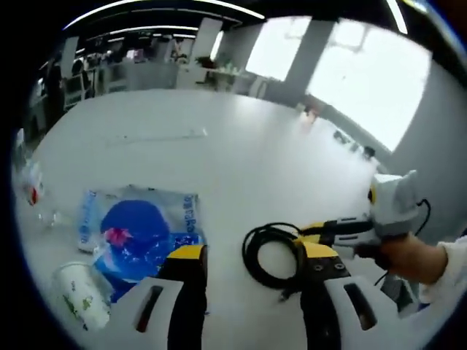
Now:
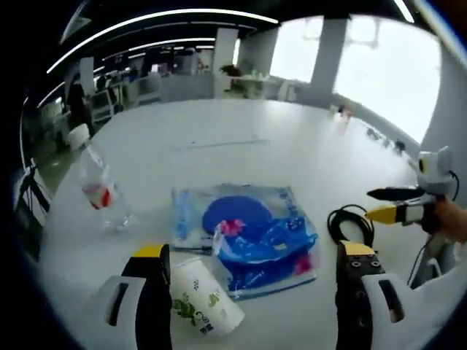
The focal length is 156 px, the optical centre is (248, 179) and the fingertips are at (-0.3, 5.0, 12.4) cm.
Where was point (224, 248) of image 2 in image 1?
[105, 258]
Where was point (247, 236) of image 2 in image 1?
[132, 249]
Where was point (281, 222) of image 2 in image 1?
[171, 238]
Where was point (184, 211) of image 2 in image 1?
[89, 213]
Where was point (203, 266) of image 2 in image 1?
[83, 271]
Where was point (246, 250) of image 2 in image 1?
[128, 264]
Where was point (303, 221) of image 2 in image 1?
[197, 240]
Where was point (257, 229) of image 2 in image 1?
[143, 242]
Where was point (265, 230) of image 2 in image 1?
[151, 244]
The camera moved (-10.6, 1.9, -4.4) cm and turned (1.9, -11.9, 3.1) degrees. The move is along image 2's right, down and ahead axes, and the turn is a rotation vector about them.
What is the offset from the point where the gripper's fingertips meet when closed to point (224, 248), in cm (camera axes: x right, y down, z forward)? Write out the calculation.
In image 1: (105, 258)
Lens distortion: too large to triangulate
Estimated depth ≈ 17.3 cm
Right of the camera ≈ -3.0 cm
Down from the camera ≈ 8.3 cm
Offset = (right, down, depth) − fingertips = (-3.0, 8.3, 17.3) − (-0.3, 5.0, 12.4) = (-2.7, 3.3, 4.9) cm
If I closed now, would that point be between the fingertips? no
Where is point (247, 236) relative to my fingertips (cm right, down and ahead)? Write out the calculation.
In image 1: (132, 249)
Lens distortion: too large to triangulate
Estimated depth ≈ 20.2 cm
Right of the camera ≈ -0.2 cm
Down from the camera ≈ 7.8 cm
Offset = (right, down, depth) − fingertips = (-0.2, 7.8, 20.2) − (-0.3, 5.0, 12.4) = (0.1, 2.8, 7.8) cm
If I closed now, would that point be between the fingertips? no
